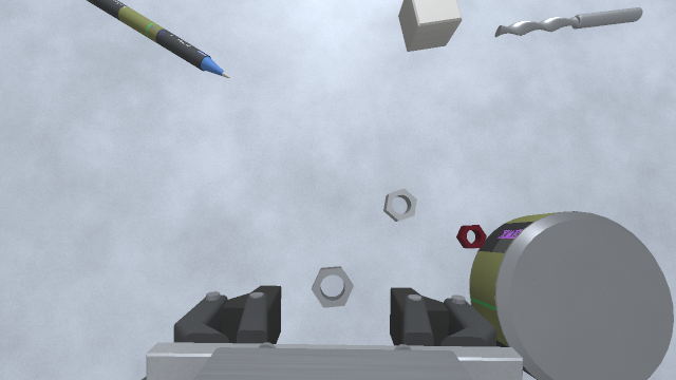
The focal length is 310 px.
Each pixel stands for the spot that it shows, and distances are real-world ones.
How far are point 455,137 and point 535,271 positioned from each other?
86 millimetres

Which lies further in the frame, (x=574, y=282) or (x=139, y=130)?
(x=139, y=130)

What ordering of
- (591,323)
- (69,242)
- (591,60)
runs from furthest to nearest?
(591,60), (69,242), (591,323)

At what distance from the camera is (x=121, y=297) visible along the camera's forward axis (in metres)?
0.164

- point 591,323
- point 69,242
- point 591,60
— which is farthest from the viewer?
point 591,60

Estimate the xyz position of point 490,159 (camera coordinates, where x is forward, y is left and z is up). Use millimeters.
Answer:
(185, -92, 19)

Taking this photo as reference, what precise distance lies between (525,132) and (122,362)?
0.262 meters

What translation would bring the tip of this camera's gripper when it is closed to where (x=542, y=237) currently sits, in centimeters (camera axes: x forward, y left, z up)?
(1.9, -9.7, 2.6)

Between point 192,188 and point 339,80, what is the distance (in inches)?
4.26

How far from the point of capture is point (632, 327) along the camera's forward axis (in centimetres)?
13.9

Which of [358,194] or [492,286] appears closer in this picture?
[492,286]

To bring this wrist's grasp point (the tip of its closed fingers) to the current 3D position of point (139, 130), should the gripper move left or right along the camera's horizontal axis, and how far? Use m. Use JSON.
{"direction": "left", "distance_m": 0.115}

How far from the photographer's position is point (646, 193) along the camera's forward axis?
0.186m

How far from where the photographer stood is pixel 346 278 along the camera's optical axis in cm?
16.1

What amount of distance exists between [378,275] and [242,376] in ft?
0.387

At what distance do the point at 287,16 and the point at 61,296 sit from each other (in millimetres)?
205

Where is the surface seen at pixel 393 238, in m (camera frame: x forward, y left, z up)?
(0.175, -0.032, -0.028)

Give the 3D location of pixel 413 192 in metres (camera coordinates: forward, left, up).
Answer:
(0.180, -0.044, -0.002)

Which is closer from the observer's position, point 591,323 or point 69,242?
point 591,323

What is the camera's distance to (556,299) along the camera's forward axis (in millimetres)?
139

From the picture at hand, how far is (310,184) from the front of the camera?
0.584 feet

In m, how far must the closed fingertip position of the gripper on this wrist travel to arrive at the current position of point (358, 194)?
0.072

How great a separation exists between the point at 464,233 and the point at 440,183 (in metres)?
0.032

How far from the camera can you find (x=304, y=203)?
0.577ft

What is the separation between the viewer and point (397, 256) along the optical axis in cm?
17.4

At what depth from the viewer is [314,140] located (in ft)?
0.597
